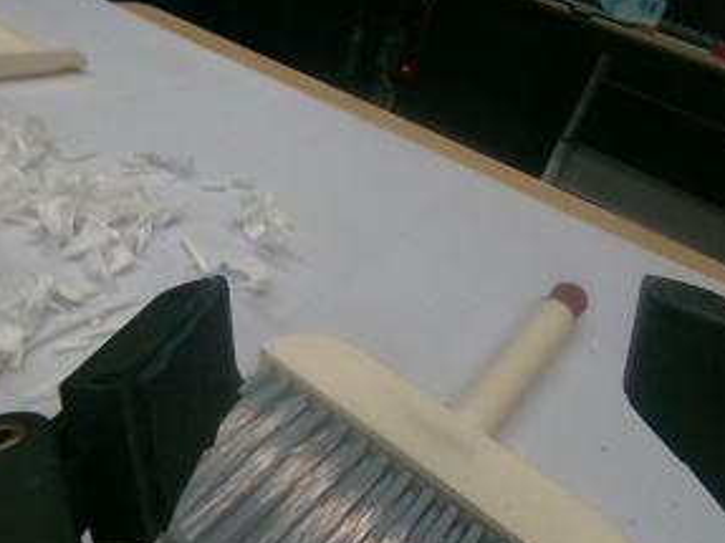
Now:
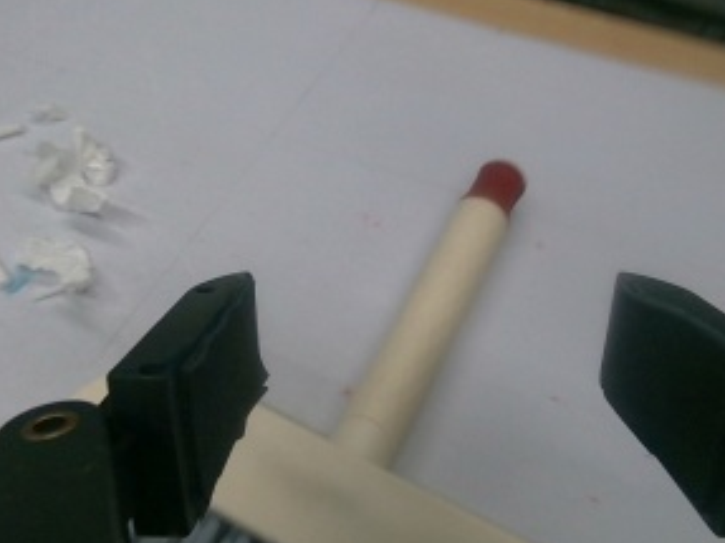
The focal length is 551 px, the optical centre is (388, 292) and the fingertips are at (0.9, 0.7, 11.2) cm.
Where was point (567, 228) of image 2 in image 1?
[614, 343]
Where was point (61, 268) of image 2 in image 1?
[250, 273]
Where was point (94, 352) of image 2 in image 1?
[265, 332]
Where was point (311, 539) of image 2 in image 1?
[436, 462]
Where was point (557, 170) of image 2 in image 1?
[608, 307]
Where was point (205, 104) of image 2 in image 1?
[352, 206]
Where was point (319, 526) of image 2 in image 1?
[442, 456]
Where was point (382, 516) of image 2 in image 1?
[488, 467]
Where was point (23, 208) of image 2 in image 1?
[222, 234]
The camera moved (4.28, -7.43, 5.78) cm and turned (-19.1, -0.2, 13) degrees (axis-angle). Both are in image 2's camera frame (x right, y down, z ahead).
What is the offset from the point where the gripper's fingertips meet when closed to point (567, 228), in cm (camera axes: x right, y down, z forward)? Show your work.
In image 1: (614, 343)
Lens distortion: small
Corrected for the turn = (614, 343) rotated by (19.1, 0.2, -13) degrees = (610, 102)
Shift in y = 102 - 228 = -126 px
Pixels from centre = 102 - 292 = -190 px
Depth = (focal length * move down - pixels from centre * move ahead) / shift = (551 * (-7.43) - (-190) * 5.78) / (-126) = (-4093.93 - (-1098.2)) / (-126) = -2995.73 / (-126) = 23.8 cm
Right of the camera = (x - centre x) * depth / focal length = (567 - 388) * 23.8 / 551 = 7.7 cm
Down from the camera = (y - centre y) * depth / focal length = (228 - 292) * 23.8 / 551 = -2.8 cm
From the fingertips = (right, down, depth) - fingertips = (7.7, -2.8, 23.8) - (0.9, 0.7, 11.2) = (6.8, -3.5, 12.6) cm
Is that point where the fingertips would close? no
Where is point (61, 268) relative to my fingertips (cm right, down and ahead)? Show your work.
In image 1: (250, 273)
Lens distortion: small
Corrected for the turn = (250, 273) rotated by (19.1, 0.2, -13) degrees = (221, 116)
Shift in x = 221 - 61 = 160 px
Pixels from centre = 221 - 388 = -167 px
Depth = (focal length * move right - pixels from centre * move ahead) / shift = (551 * 4.28 - (-167) * 5.78) / 160 = (2358.28 - (-965.26)) / 160 = 3323.54 / 160 = 20.8 cm
Right of the camera = (x - centre x) * depth / focal length = (61 - 388) * 20.8 / 551 = -12.3 cm
Down from the camera = (y - centre y) * depth / focal length = (268 - 292) * 20.8 / 551 = -0.9 cm
From the fingertips = (right, down, depth) - fingertips = (-12.3, -0.9, 20.8) - (0.9, 0.7, 11.2) = (-13.2, -1.6, 9.6) cm
Is that point where the fingertips would close? no
